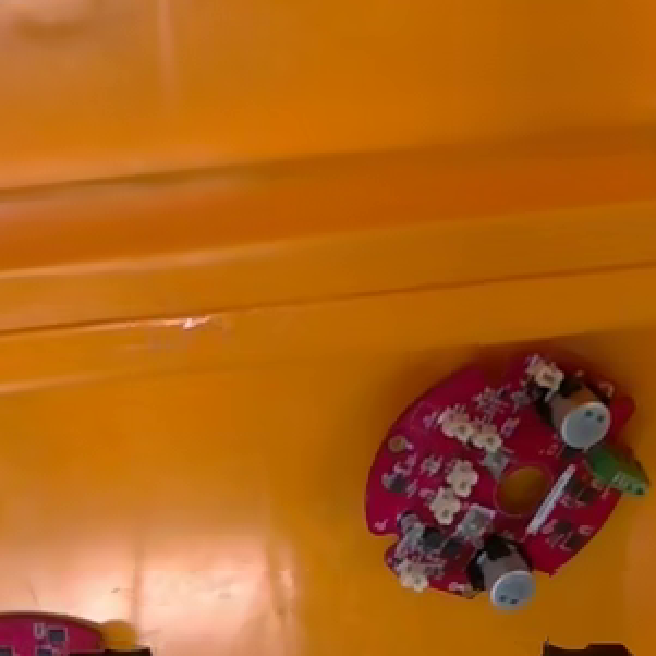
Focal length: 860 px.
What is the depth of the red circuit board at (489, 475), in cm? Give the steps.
Real size ≈ 8.7 cm
Opposite edges: (366, 509), (620, 439)
Size in pixels = √((620 - 366)² + (509 - 439)²) = 263 px
Depth = focal length × real size / size in pixels = 860 × 8.7 / 263 = 28.4 cm
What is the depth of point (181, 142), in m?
0.246
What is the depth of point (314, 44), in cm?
24.1
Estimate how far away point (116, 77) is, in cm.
23.9
